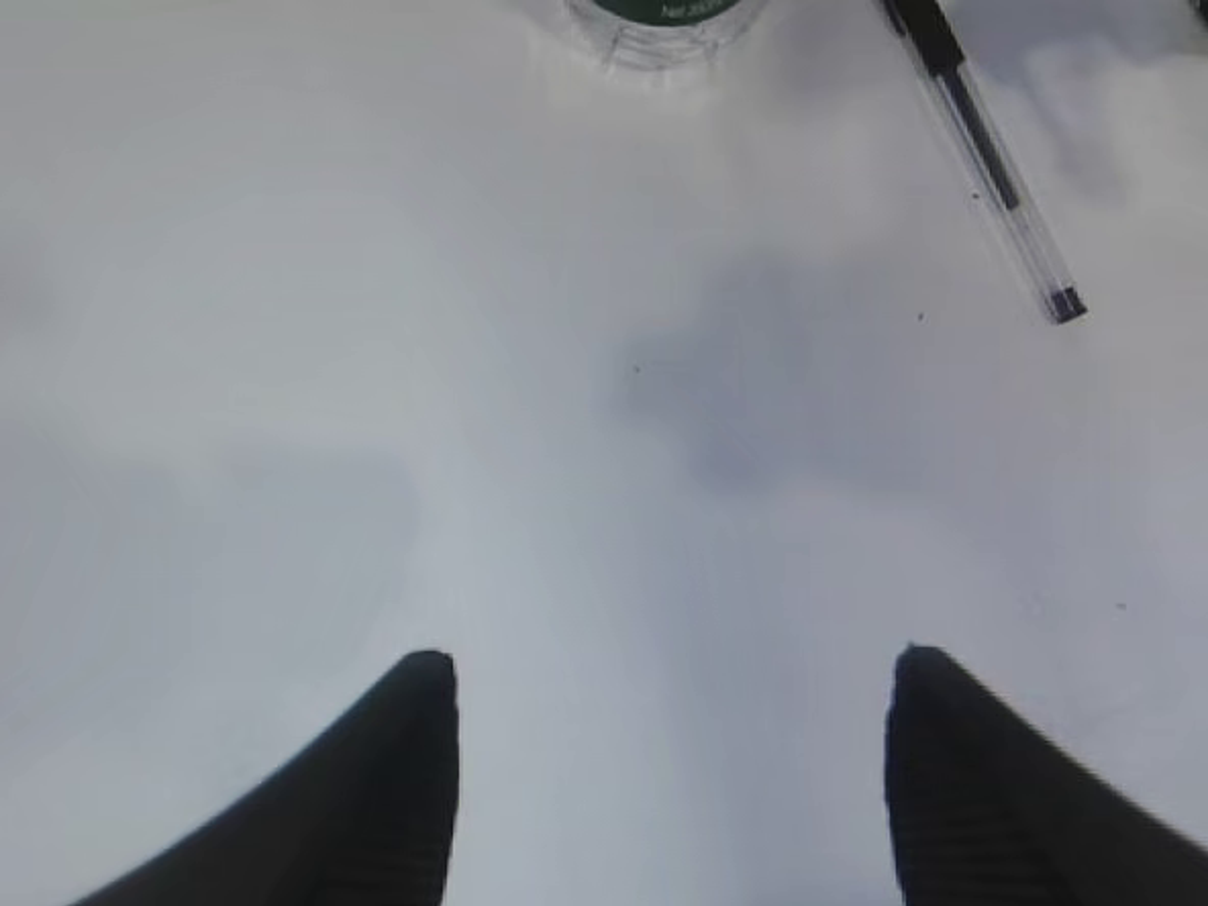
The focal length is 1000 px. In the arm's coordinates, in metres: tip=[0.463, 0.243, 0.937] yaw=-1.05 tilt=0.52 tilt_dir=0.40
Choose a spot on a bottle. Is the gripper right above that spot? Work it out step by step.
Bottle: pixel (649, 35)
Where the gripper would land: (626, 654)
Error right in the picture ≈ 0.004 m
Error up in the picture ≈ 0.167 m
Picture right, in the arm's axes = (cos(yaw), sin(yaw)) = (cos(-1.05), sin(-1.05)) = (0.498, -0.867)
Picture up, in the arm's axes = (-sin(yaw), cos(yaw)) = (0.867, 0.498)
Move = error right × picture right + error up × picture up = 0.004 × (0.498, -0.867) + 0.167 × (0.867, 0.498) = (0.147, 0.080) m
New position = tip + move = (0.463, 0.243) + (0.147, 0.080) = (0.610, 0.323) m
Length of the move = √(0.147² + 0.080²) = 0.167 m
Lined up (within 0.02 m)? 0.167 ≥ 0.02, so no
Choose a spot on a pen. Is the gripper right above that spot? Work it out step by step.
Pen: pixel (931, 56)
Where the gripper would land: (626, 654)
Error right in the picture ≈ 0.089 m
Error up in the picture ≈ 0.175 m
Picture right, in the arm's axes = (cos(yaw), sin(yaw)) = (cos(-1.05), sin(-1.05)) = (0.498, -0.867)
Picture up, in the arm's axes = (-sin(yaw), cos(yaw)) = (0.867, 0.498)
Move = error right × picture right + error up × picture up = 0.089 × (0.498, -0.867) + 0.175 × (0.867, 0.498) = (0.196, 0.010) m
New position = tip + move = (0.463, 0.243) + (0.196, 0.010) = (0.659, 0.253) m
Length of the move = √(0.196² + 0.010²) = 0.196 m
Lined up (within 0.02 m)? 0.196 ≥ 0.02, so no
